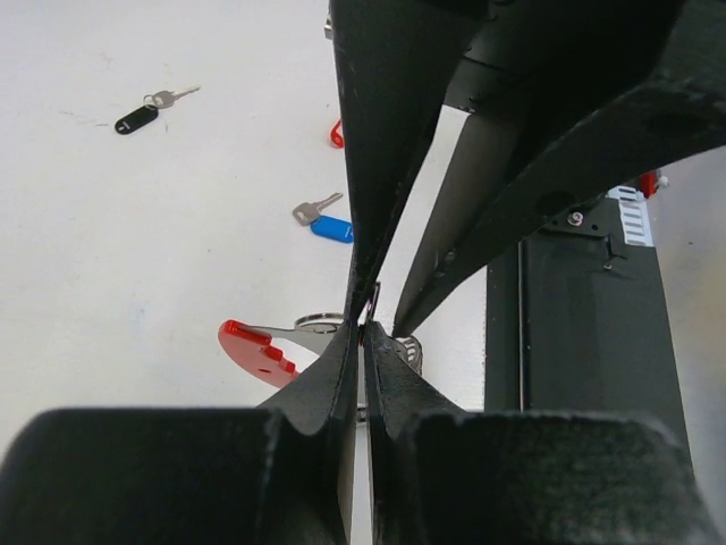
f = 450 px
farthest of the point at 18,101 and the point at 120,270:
point at 18,101
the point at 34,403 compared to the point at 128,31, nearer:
point at 34,403
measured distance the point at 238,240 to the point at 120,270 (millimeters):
108
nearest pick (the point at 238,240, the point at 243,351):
point at 243,351
